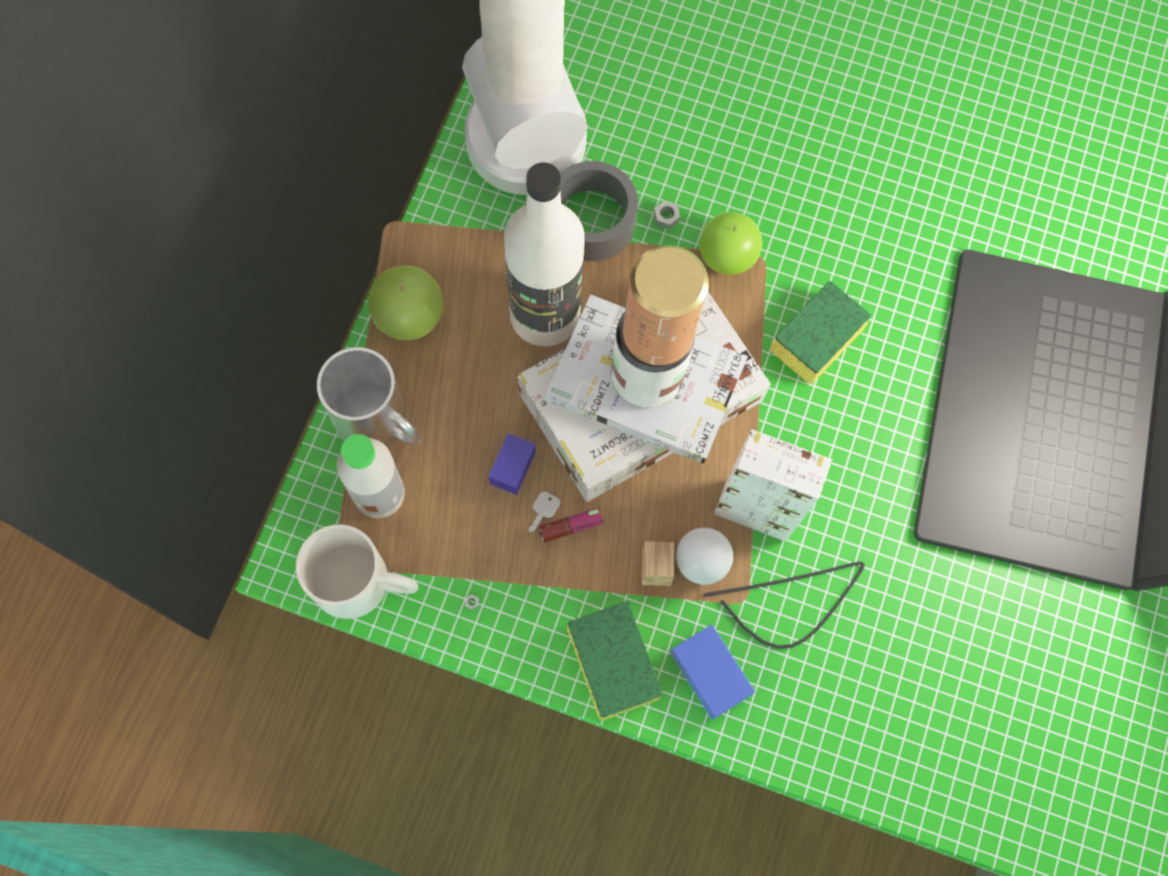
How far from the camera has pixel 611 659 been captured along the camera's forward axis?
4.141ft

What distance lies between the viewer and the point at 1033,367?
54.71 inches

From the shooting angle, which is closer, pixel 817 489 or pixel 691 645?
pixel 817 489

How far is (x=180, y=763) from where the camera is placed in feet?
7.014

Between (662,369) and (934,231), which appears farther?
(934,231)

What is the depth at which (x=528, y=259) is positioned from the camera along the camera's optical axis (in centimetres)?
120.9

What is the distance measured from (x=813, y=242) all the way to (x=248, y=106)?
0.723m

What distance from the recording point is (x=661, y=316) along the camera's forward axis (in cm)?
108.5

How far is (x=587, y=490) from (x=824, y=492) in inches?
10.02

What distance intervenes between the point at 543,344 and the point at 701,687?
39.8 centimetres

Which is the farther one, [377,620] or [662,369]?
[377,620]

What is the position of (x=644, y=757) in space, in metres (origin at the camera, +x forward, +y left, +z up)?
(2.158, -0.101, -0.532)

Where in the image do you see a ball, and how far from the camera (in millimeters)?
[704,556], 1274 millimeters

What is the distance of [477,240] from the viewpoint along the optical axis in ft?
4.696

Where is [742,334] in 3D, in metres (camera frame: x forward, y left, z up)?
(1.406, -0.171, 0.112)

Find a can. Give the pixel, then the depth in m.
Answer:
[664, 304], 1.083 m

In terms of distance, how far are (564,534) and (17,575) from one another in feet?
4.325

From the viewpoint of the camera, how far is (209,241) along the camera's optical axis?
164.5 centimetres

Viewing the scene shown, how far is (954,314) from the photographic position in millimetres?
1406
